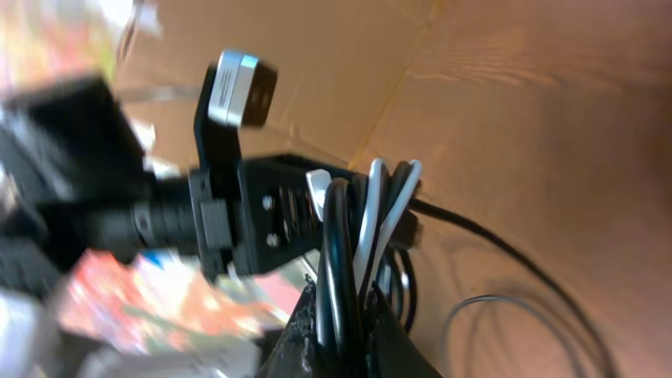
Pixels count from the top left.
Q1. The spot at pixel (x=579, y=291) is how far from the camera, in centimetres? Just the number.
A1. 26.3

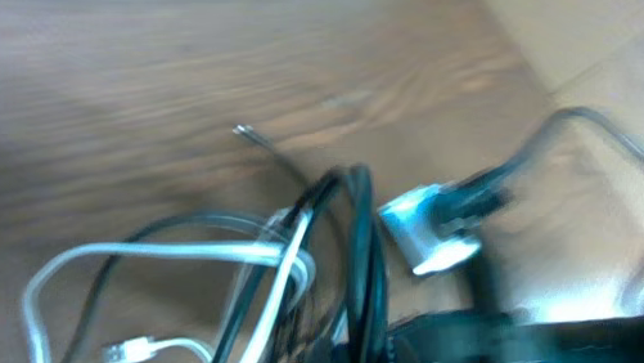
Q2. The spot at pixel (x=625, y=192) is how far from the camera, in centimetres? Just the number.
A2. 72.1

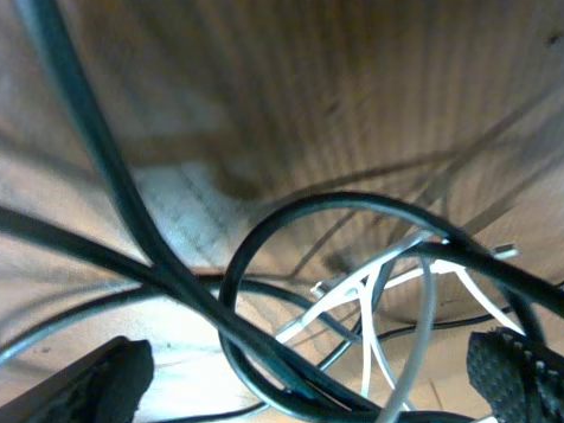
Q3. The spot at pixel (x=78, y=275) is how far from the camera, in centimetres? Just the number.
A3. 10.6

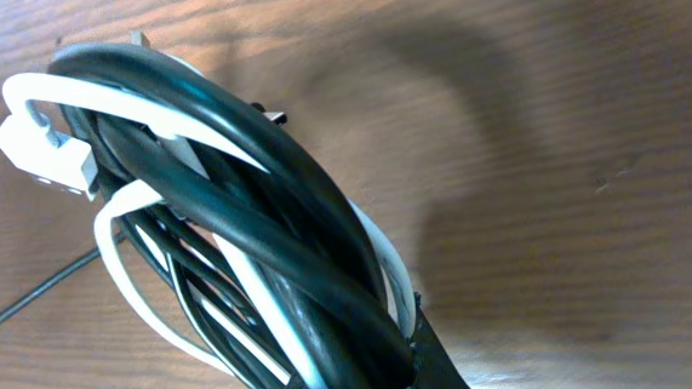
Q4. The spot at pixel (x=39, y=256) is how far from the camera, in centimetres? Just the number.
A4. 21.8

